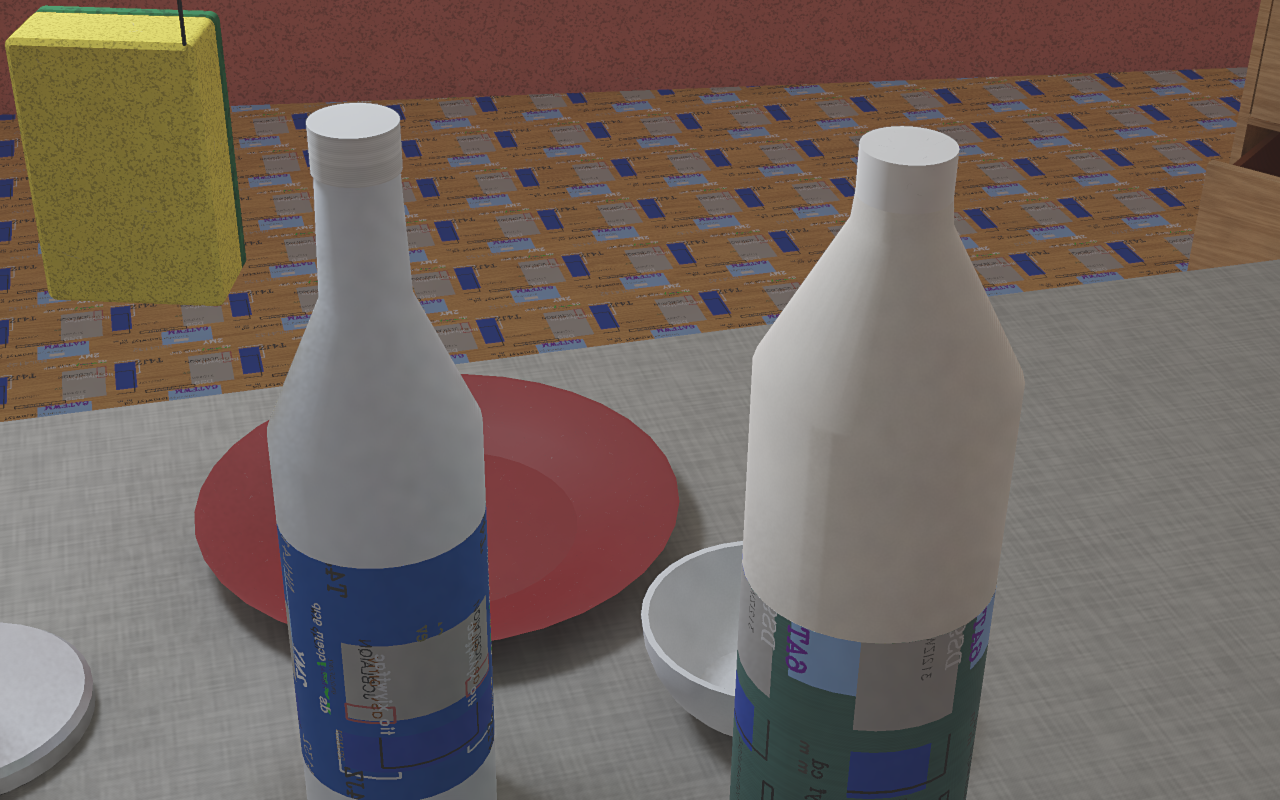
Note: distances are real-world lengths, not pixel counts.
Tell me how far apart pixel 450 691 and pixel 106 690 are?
0.695ft

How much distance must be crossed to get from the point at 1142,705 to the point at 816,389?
326 millimetres

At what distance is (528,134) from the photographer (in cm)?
347.5

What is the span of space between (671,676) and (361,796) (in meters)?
0.139

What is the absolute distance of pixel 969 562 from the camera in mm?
584

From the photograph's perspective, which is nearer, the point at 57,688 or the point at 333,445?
the point at 333,445

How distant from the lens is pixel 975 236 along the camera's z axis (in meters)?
3.117

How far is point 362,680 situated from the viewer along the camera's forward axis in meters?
0.656

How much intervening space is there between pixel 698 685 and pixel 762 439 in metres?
0.188

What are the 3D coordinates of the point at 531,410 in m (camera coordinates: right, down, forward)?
(-0.059, 0.006, 0.978)

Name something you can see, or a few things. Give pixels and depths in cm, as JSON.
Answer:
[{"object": "sponge", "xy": [129, 154], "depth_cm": 63.4}]

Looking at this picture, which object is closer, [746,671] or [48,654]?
[746,671]

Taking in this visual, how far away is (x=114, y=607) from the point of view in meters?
0.852

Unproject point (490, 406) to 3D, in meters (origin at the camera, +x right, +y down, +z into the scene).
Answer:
(-0.081, 0.004, 0.982)

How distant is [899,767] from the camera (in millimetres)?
619

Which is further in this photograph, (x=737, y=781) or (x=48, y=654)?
(x=48, y=654)

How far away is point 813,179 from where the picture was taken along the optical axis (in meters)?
3.312

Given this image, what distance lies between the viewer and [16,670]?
790 mm
